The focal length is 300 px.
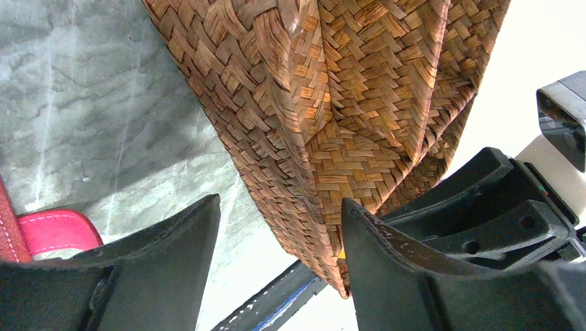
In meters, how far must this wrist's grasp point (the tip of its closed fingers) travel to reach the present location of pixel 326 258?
0.047

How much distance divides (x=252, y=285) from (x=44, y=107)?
0.787 feet

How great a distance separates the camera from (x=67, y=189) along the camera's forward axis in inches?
5.01

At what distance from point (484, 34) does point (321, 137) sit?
0.135 metres

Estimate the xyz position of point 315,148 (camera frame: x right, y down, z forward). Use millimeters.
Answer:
(17, -14, 215)

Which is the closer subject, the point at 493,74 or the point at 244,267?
the point at 244,267

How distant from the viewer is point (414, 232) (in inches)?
8.62

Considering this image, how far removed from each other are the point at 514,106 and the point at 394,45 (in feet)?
1.625

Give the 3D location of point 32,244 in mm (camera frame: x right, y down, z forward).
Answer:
(-111, 33, 126)

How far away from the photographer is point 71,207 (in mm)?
132

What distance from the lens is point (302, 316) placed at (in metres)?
0.461

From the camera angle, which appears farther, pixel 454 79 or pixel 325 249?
pixel 454 79

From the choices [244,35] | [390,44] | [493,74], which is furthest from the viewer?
[493,74]

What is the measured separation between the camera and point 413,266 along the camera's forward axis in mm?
67

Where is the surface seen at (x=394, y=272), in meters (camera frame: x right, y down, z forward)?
(0.025, 0.026, 0.072)

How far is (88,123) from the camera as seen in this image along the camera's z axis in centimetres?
12.1

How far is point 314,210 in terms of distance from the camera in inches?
5.21

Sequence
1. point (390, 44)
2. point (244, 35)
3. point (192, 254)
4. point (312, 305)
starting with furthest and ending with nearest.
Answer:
point (312, 305) → point (390, 44) → point (192, 254) → point (244, 35)

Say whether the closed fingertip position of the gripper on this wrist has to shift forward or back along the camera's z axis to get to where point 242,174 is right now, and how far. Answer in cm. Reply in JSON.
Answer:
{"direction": "forward", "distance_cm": 2.3}

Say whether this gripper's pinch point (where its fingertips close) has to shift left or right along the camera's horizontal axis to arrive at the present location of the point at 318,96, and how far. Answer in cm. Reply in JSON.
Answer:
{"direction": "right", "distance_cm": 2.4}

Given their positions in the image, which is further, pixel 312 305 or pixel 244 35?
pixel 312 305

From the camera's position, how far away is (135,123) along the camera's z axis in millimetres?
134

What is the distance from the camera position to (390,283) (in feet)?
0.248

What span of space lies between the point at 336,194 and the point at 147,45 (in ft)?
0.421

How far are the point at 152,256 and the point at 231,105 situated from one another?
6.3 cm

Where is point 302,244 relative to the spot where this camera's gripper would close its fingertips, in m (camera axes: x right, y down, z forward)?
(0.012, 0.029, 0.031)
